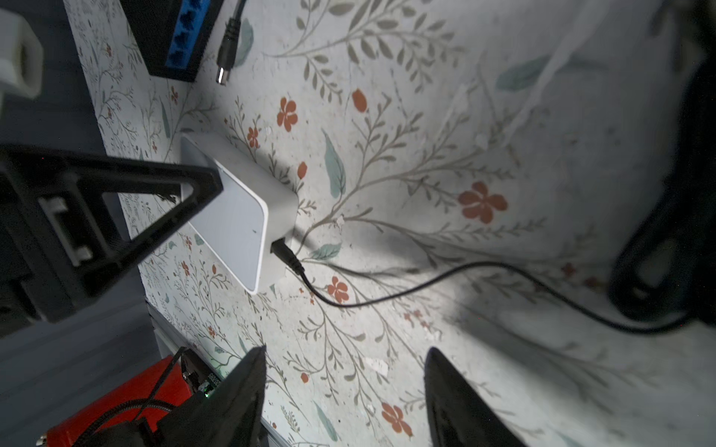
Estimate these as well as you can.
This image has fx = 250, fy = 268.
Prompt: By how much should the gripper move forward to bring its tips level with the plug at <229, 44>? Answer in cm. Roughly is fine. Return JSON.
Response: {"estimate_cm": 11}

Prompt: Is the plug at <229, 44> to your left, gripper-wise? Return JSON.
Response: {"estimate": true}

